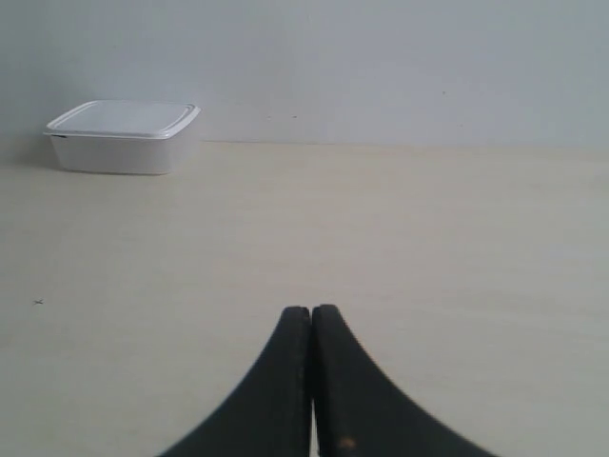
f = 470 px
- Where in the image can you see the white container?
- x=124, y=136
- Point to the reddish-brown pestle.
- Not in view
